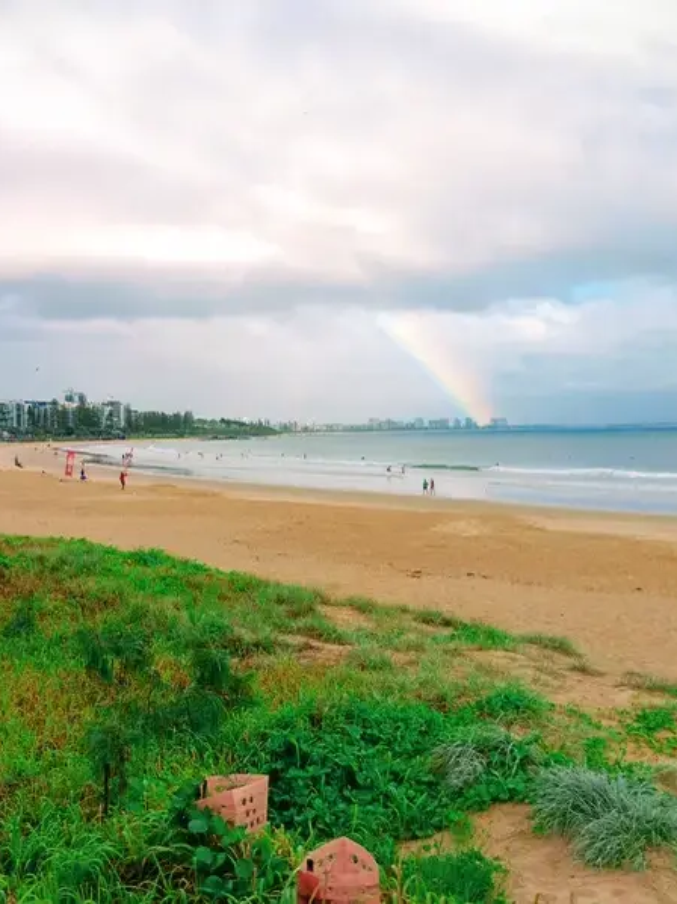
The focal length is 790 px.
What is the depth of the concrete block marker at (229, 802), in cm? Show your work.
Opposite edges: (198, 802), (267, 802)
True size across the view ≈ 34.0 cm
Apparent size = 267 − 198 = 69 px
Depth = focal length × true size ÷ apparent size = 790 × 34.0 ÷ 69 = 389.3 cm
